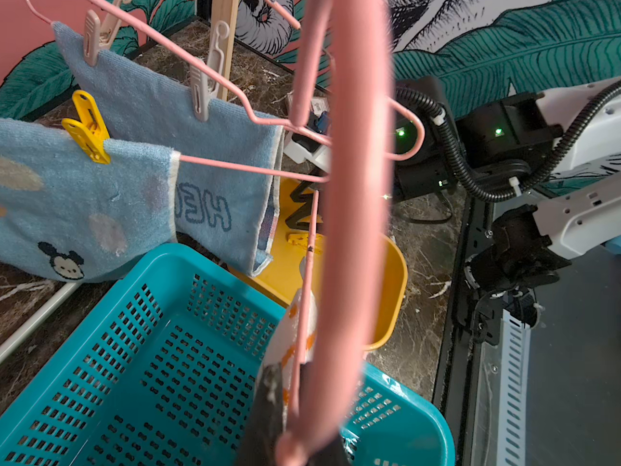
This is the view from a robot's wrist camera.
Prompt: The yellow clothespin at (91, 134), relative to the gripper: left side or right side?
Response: Left

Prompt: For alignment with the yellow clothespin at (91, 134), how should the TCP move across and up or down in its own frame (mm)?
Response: 128 millimeters to the left, 24 millimeters up

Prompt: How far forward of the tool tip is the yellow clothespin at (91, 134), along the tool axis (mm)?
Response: 147 millimeters

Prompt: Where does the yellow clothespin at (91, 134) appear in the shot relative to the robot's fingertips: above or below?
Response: Above

